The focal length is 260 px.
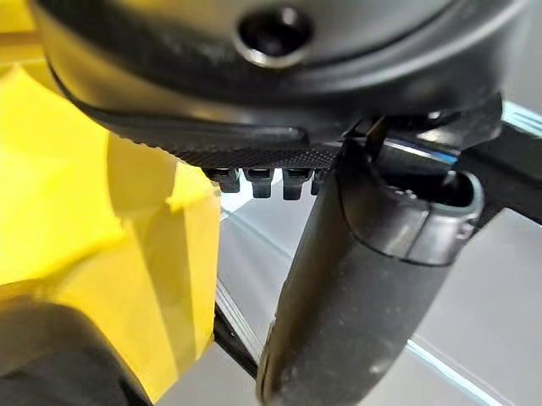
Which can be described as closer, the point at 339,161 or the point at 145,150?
the point at 339,161

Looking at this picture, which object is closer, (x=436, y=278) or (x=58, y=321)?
(x=436, y=278)

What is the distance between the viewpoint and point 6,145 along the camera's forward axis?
10.7cm

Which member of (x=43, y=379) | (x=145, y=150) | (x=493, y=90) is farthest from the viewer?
(x=145, y=150)

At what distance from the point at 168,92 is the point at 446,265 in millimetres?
74

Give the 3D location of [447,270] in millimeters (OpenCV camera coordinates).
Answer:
(41, 14, 64)

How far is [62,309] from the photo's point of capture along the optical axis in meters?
0.126

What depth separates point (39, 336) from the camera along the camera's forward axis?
0.356ft

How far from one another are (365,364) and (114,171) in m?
0.154

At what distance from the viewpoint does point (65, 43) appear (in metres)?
0.047

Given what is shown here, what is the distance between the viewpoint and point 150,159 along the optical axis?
0.155 meters

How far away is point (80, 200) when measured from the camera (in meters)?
0.138

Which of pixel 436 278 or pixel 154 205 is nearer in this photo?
pixel 436 278

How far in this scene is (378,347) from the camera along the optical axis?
0.075 m

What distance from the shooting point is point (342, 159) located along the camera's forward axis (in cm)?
6.8

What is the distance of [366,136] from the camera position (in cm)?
6.4

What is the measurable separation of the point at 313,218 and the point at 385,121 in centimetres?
3.3

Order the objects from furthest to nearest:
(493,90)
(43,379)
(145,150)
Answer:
(145,150) → (43,379) → (493,90)

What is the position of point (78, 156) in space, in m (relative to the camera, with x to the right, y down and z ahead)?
(-0.103, -0.029, 0.128)

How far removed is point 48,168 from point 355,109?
0.472ft

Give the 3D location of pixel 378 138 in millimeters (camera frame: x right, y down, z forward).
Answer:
(23, -18, 62)

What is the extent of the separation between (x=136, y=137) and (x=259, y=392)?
122 mm

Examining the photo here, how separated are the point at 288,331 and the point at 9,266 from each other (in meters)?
0.139
